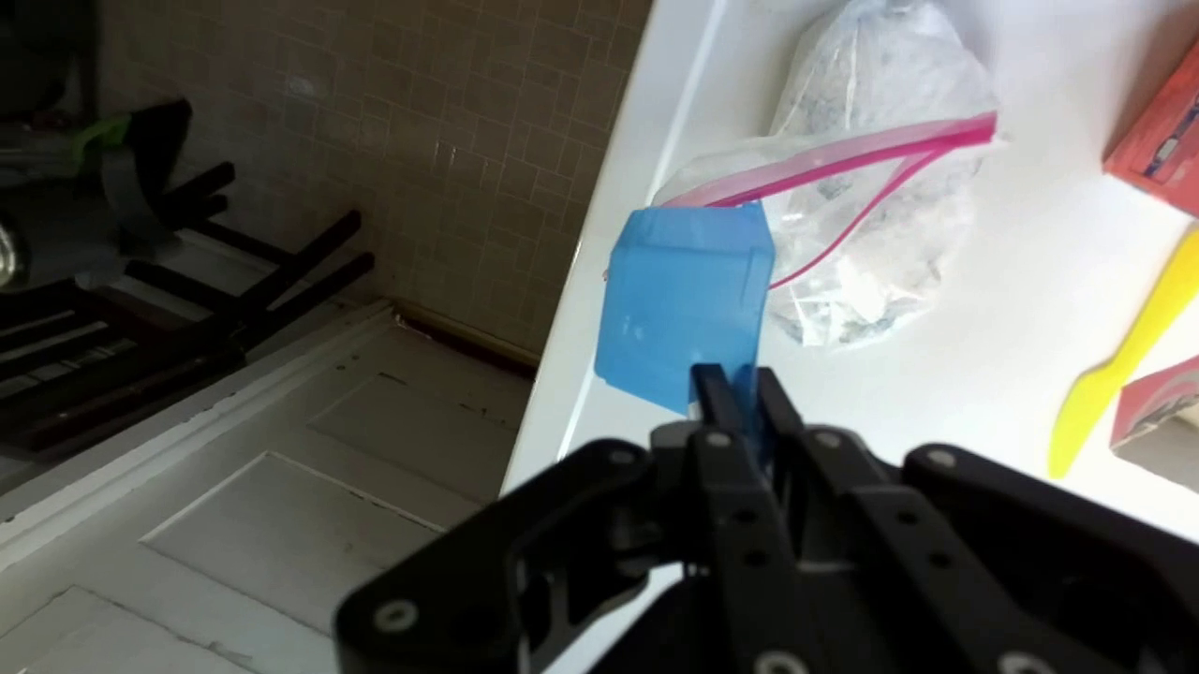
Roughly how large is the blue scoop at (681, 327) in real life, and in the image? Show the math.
Real size ≈ 5.1 cm
Endpoints: (670, 409), (699, 209)
Size in pixels = √((699 - 670)² + (409 - 209)²) = 202 px
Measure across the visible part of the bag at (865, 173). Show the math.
Real size ≈ 13.1 cm
Endpoints: (783, 97), (949, 251)
Size in pixels = √((949 - 783)² + (251 - 97)²) = 226 px
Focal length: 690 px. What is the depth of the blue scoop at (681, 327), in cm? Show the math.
Distance from the camera = focal length × real size / size in pixels = 690 × 5.1 / 202 = 17.4 cm
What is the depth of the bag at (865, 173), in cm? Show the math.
Distance from the camera = focal length × real size / size in pixels = 690 × 13.1 / 226 = 40.0 cm
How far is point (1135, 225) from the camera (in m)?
0.389
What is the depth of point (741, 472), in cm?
11.6
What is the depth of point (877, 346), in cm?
45.4
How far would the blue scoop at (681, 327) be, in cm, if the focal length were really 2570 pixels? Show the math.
Distance from the camera = focal length × real size / size in pixels = 2570 × 5.1 / 202 = 64.9 cm
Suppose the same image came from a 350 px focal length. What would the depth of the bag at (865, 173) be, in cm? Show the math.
Distance from the camera = focal length × real size / size in pixels = 350 × 13.1 / 226 = 20.3 cm
